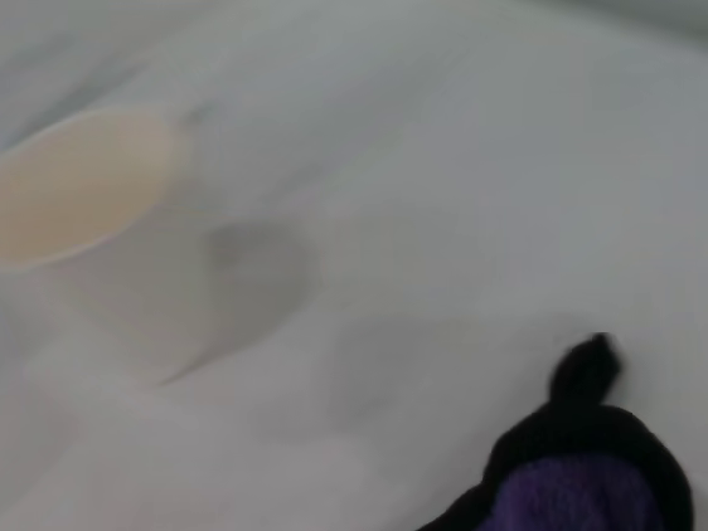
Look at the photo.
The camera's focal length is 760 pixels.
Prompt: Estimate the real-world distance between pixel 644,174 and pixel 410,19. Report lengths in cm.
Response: 15.7 centimeters.

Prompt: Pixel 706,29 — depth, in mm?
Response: 341 millimeters.

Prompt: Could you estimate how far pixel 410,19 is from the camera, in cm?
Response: 39.2 centimeters.

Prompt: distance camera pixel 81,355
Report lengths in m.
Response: 0.304 meters.

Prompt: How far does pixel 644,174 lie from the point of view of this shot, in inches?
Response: 11.7 inches.

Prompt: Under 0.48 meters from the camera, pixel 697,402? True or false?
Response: True.

